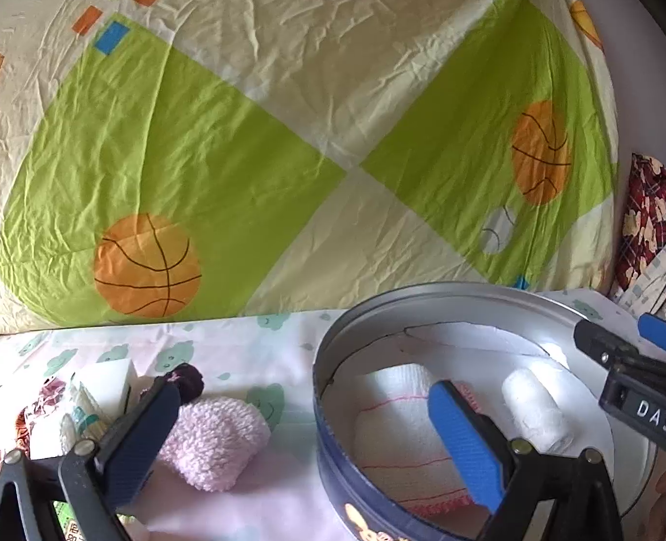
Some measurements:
Prompt: Find the difference in distance from the camera, the fluffy pink sock ball @ (214, 441) versus the round metal tin @ (336, 458).
Response: approximately 33 mm

Prompt: Estimate depth: the white block @ (109, 384).
Response: approximately 198 mm

Prompt: Depth estimate for pixel (438, 465), please.
Response: approximately 131 mm

